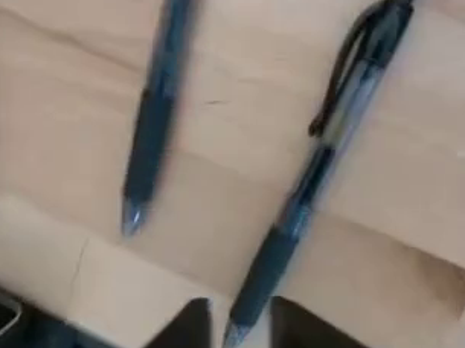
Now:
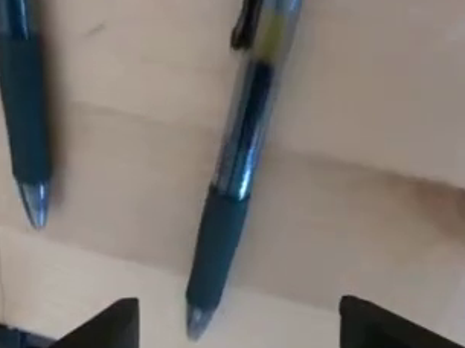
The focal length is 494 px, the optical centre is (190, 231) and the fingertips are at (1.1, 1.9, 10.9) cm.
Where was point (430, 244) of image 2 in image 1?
[426, 306]
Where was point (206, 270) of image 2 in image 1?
[252, 294]
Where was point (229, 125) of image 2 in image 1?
[294, 186]
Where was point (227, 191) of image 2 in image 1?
[284, 233]
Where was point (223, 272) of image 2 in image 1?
[264, 298]
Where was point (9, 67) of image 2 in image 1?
[147, 115]
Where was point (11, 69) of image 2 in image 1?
[148, 116]
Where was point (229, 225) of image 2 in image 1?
[278, 260]
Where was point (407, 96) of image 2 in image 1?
[425, 190]
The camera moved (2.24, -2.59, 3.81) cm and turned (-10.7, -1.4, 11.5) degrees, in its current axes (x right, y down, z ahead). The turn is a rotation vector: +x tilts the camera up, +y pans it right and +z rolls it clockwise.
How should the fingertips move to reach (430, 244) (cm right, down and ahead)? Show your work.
Match in image 1: (426, 306)
Lens distortion: small
With the camera's turn undone = (426, 306) rotated by (10.7, 1.4, -11.5) degrees = (442, 164)
Parallax in y = 164 − 244 = -80 px
Pixels from centre = 164 − 231 = -67 px
Depth = (focal length × move down − pixels from centre × move ahead) ÷ parallax = (494 × (-2.59) − (-67) × 3.81) ÷ (-80) = (-1279.46 − (-255.27)) ÷ (-80) = -1024.19 ÷ (-80) = 12.8 cm
Right of the camera = (x − centre x) × depth ÷ focal length = (430 − 190) × 12.8 ÷ 494 = 6.2 cm
Down from the camera = (y − centre y) × depth ÷ focal length = (244 − 231) × 12.8 ÷ 494 = 0.3 cm
Offset = (right, down, depth) − fingertips = (6.2, 0.3, 12.8) − (1.1, 1.9, 10.9) = (5.1, -1.6, 1.9) cm
Would closing now pinch that exact spot? no
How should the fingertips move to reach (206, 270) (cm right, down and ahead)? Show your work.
Match in image 1: (252, 294)
Lens distortion: small
With the camera's turn undone = (252, 294) rotated by (10.7, 1.4, -11.5) degrees = (266, 187)
Parallax in y = 187 − 270 = -83 px
Pixels from centre = 187 − 231 = -44 px
Depth = (focal length × move down − pixels from centre × move ahead) ÷ parallax = (494 × (-2.59) − (-44) × 3.81) ÷ (-83) = (-1279.46 − (-167.64)) ÷ (-83) = -1111.82 ÷ (-83) = 13.4 cm
Right of the camera = (x − centre x) × depth ÷ focal length = (206 − 190) × 13.4 ÷ 494 = 0.4 cm
Down from the camera = (y − centre y) × depth ÷ focal length = (270 − 231) × 13.4 ÷ 494 = 1.1 cm
Offset = (right, down, depth) − fingertips = (0.4, 1.1, 13.4) − (1.1, 1.9, 10.9) = (-0.7, -0.8, 2.5) cm
Would closing now pinch that exact spot? no
